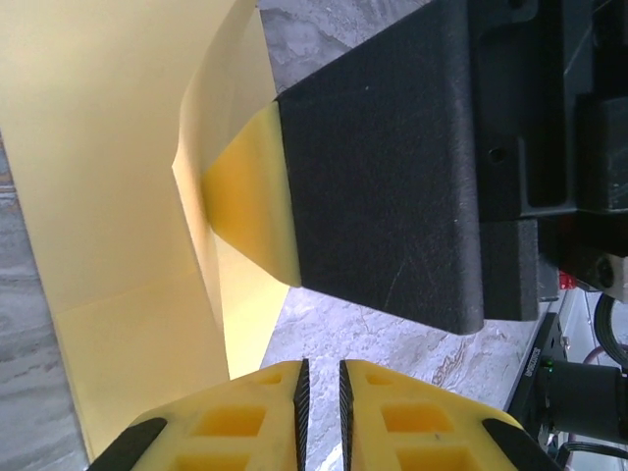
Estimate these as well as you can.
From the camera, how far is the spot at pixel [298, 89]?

7.0 cm.

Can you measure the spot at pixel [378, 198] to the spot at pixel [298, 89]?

2.5 cm.

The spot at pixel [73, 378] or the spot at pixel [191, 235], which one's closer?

The spot at pixel [73, 378].

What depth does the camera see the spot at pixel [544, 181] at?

7.4 cm.

